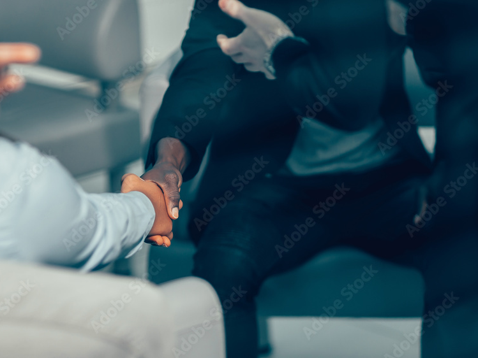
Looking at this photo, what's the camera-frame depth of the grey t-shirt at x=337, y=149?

Maybe 205.5cm.

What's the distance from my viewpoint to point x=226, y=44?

It's 205.5cm away.

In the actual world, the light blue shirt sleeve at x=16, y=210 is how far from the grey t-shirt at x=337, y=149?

Just about 105.9cm.

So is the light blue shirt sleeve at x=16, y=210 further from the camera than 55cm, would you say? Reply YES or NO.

YES.

